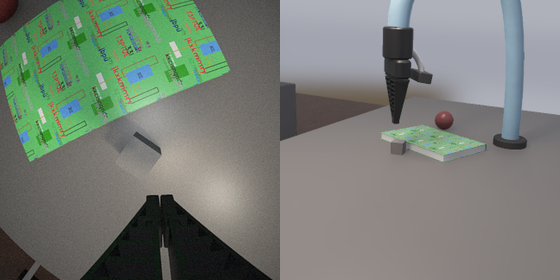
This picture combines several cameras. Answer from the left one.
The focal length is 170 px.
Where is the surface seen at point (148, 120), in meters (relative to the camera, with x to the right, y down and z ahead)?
(0.008, -0.019, 0.172)

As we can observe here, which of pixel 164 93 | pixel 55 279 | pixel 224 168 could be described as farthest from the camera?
pixel 55 279

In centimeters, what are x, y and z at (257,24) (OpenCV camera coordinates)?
(14.0, -14.0, 14.2)

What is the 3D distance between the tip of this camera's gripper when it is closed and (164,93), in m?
0.095

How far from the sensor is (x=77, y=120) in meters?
0.160

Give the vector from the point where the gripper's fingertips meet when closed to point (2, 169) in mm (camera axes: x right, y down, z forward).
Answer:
(-216, 4, 99)

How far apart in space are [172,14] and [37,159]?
22.2 cm

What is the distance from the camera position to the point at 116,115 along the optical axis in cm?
15.6

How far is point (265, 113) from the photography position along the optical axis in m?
0.160

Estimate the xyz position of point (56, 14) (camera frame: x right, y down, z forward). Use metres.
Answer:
(-0.095, -0.139, 0.144)

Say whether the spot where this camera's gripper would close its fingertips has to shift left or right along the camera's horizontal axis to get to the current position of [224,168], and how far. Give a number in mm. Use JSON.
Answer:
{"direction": "right", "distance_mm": 80}

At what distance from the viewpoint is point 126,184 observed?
0.608ft

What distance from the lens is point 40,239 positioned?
0.705ft

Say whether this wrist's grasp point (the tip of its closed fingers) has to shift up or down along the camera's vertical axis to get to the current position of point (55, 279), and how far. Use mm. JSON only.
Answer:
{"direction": "down", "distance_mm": 1638}

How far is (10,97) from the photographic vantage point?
163mm

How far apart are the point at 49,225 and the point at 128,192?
137mm

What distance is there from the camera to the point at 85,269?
0.217 m

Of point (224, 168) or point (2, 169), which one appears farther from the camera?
point (2, 169)

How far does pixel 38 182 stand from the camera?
0.643 ft

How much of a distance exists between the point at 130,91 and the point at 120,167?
8.0cm

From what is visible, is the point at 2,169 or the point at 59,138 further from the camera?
the point at 2,169

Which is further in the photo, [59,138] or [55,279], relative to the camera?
[55,279]

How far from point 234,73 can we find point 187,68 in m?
0.059

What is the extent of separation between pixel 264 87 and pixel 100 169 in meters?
0.206

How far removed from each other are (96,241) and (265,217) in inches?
9.28

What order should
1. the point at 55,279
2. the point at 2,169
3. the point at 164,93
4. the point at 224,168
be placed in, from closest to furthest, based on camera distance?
the point at 164,93 < the point at 224,168 < the point at 2,169 < the point at 55,279

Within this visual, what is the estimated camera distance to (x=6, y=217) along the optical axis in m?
0.216
